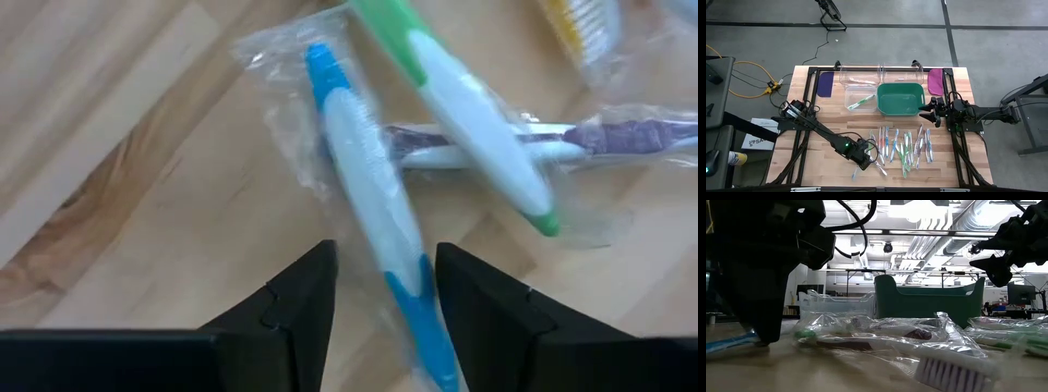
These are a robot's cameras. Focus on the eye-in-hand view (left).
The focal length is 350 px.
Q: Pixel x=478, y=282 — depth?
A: Roughly 7.4cm
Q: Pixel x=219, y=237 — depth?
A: Roughly 11.1cm
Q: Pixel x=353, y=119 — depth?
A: Roughly 9.4cm
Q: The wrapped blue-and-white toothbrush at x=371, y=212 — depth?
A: Roughly 9.8cm
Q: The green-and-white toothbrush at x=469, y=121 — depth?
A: Roughly 9.7cm
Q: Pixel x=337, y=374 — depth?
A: Roughly 13.4cm
